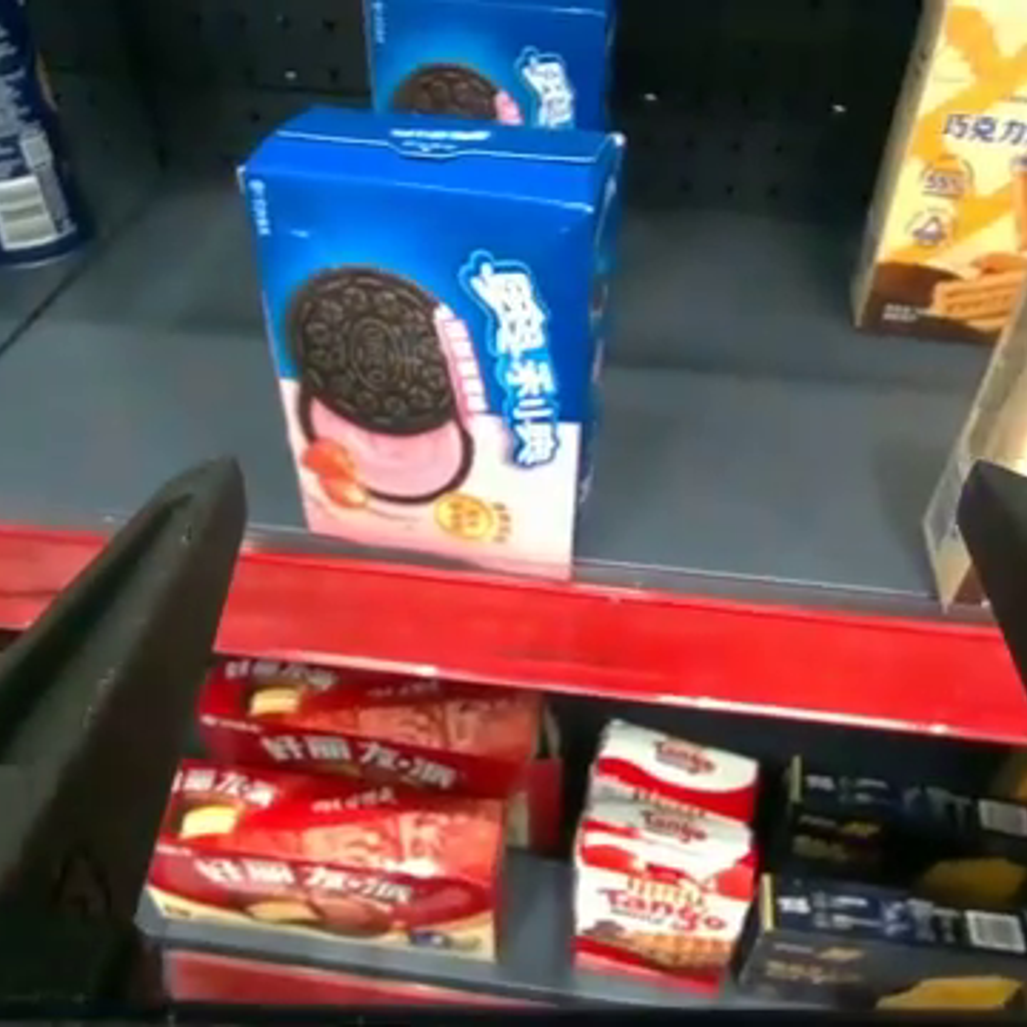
Judging by the image, how wide do you think the blue box at (x=437, y=223) is?
Answer: about 0.101 m
From this vantage point, how far off is the blue box at (x=437, y=223)?
Answer: about 0.249 m
